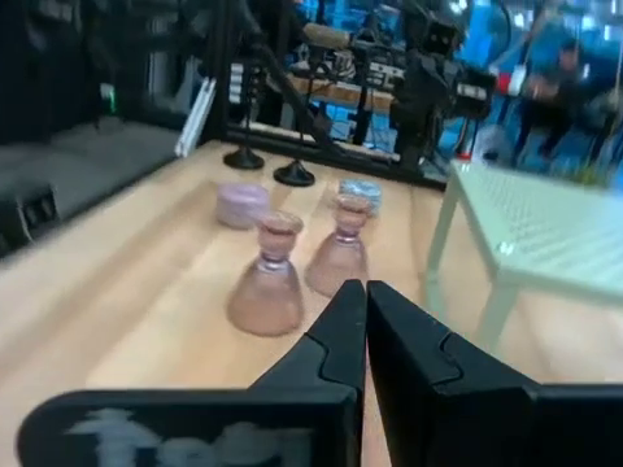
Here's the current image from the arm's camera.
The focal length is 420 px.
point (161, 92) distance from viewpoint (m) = 0.885
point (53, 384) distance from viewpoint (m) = 0.280
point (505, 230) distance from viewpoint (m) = 0.282
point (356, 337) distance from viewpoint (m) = 0.073
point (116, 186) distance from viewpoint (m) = 0.551
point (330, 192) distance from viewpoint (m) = 0.658
